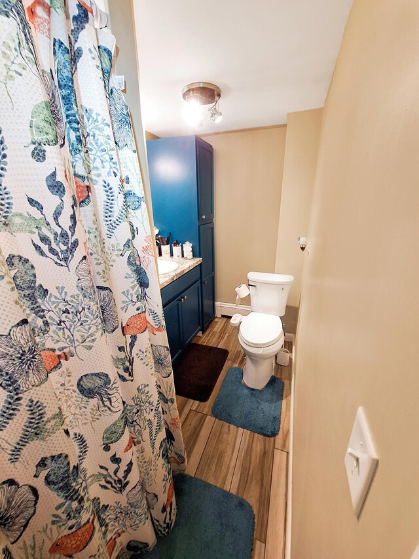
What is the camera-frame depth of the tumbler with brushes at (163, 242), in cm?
232.4
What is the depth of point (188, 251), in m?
2.283
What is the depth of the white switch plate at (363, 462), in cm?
32.8
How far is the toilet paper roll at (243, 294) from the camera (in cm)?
217.4
